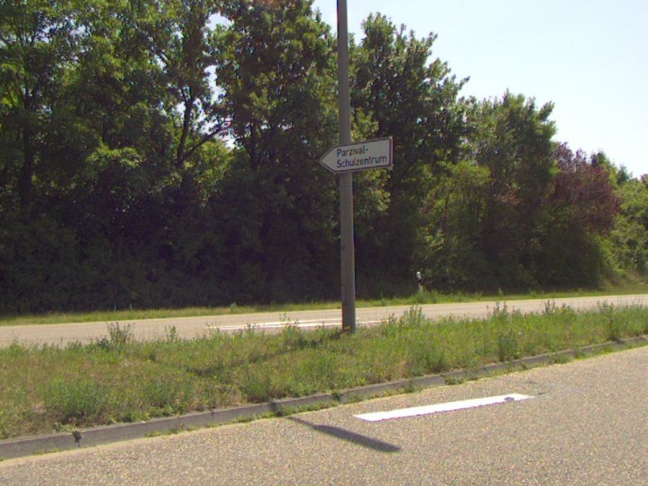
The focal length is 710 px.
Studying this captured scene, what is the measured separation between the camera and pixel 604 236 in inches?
1955

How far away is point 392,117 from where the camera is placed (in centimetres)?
3596

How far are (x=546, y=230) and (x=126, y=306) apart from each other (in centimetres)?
2942

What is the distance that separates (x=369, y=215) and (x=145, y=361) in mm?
26432

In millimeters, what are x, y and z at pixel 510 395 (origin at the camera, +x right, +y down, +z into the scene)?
(1853, 1506, 7727)

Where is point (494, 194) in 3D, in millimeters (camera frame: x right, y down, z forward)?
(9109, -2578, 41580)

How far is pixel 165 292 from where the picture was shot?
23.4 meters

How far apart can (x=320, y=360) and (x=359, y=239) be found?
26288 mm

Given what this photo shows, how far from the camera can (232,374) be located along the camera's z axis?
7.60 metres

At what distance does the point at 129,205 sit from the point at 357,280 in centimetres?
1098

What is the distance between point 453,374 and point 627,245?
45.6 metres

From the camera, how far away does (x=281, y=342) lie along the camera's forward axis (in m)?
9.97

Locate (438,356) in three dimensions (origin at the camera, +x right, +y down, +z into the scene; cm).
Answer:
(139, 137, 933)

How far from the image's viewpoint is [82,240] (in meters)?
23.9

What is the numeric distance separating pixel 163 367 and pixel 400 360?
114 inches

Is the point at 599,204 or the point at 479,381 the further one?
the point at 599,204

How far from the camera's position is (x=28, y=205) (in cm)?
2446

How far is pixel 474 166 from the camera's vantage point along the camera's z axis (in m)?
38.4

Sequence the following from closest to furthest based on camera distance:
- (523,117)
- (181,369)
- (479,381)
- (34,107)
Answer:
(181,369) → (479,381) → (34,107) → (523,117)

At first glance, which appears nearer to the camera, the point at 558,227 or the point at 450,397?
the point at 450,397

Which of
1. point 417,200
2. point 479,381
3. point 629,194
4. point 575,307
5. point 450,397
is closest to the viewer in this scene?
point 450,397

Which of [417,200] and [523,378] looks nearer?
[523,378]

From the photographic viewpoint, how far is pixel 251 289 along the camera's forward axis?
2722 cm
